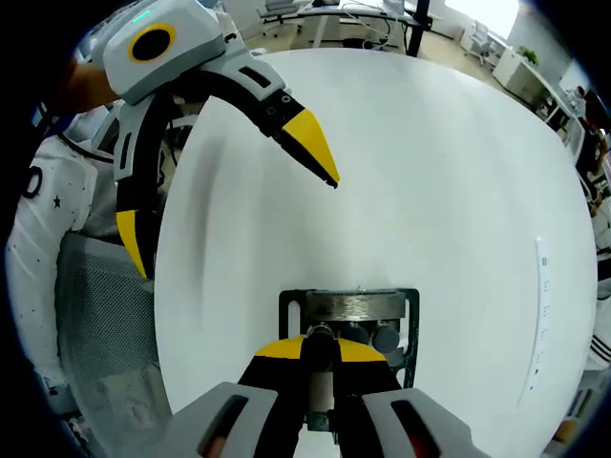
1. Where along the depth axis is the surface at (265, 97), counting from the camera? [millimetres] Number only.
100
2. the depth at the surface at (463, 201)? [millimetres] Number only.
205
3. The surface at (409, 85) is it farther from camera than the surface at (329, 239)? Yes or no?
yes
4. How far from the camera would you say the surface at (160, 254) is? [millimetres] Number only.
218
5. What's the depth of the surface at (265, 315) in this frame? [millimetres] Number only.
193
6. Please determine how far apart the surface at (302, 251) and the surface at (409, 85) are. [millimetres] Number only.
357
